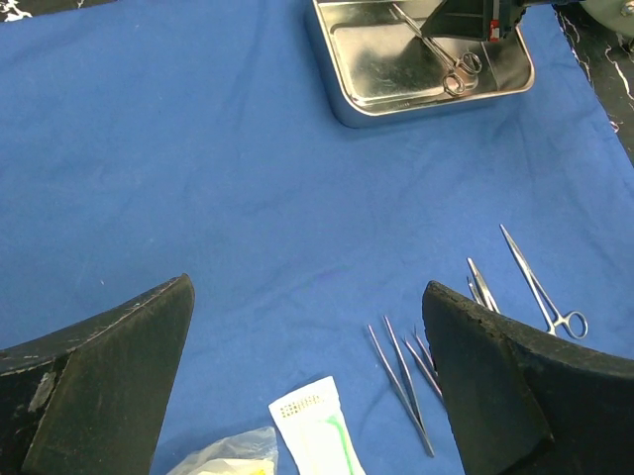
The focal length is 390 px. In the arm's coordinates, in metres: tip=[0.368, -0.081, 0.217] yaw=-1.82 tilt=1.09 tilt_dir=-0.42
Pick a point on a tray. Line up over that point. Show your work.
Tray: pixel (381, 76)
Where the gripper would land: (236, 303)
Error right in the image ≈ 0.144 m
Error up in the image ≈ 0.243 m
Image right, in the arm's axes = (cos(yaw), sin(yaw)) = (cos(-1.82), sin(-1.82)) = (-0.247, -0.969)
Image up, in the arm's axes = (-sin(yaw), cos(yaw)) = (0.969, -0.247)
Move = error right × image right + error up × image up = 0.144 × (-0.247, -0.969) + 0.243 × (0.969, -0.247) = (0.200, -0.200) m
Goal = tip + move = (0.368, -0.081) + (0.200, -0.200) = (0.568, -0.281) m
Length of the move = √(0.200² + (-0.200)²) = 0.283 m
Lined up before the move (within 0.02 m)? 0.283 ≥ 0.02, so no
